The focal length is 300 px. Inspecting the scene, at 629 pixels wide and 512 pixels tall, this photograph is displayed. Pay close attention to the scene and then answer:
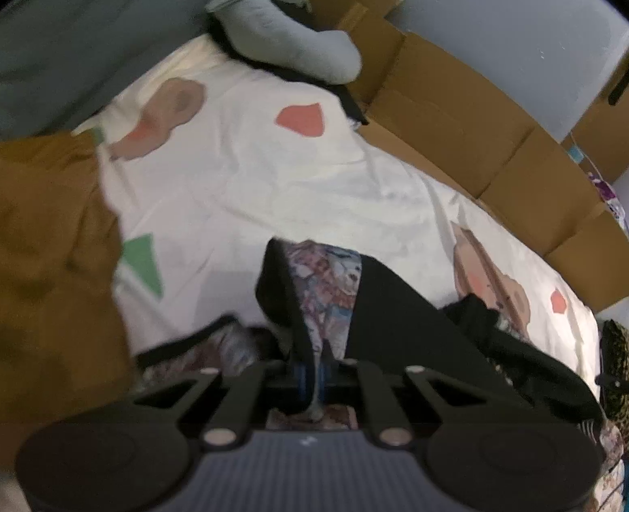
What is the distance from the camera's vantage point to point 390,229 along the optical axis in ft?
1.206

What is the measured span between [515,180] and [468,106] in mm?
183

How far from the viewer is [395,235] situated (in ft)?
1.201

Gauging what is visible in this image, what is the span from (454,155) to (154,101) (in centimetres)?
57.1

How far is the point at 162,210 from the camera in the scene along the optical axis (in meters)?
0.261

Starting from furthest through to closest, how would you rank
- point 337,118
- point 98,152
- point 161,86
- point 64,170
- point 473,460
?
point 337,118
point 161,86
point 98,152
point 64,170
point 473,460

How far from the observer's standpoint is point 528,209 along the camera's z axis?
530 mm

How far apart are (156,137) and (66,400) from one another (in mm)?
302

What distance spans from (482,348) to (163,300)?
0.325 metres

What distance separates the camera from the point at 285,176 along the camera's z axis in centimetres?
33.9

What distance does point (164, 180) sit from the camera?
28.1 cm

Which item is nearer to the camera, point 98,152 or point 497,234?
point 98,152

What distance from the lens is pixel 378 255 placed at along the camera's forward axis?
0.338 metres

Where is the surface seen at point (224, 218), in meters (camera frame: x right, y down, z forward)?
(-0.089, -0.037, 0.286)

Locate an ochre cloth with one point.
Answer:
(48, 256)

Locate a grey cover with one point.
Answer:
[68, 41]

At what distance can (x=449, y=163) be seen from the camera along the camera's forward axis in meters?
0.593

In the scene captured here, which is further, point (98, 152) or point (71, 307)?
point (98, 152)

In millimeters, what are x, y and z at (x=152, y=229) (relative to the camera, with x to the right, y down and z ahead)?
(-147, -26, 245)
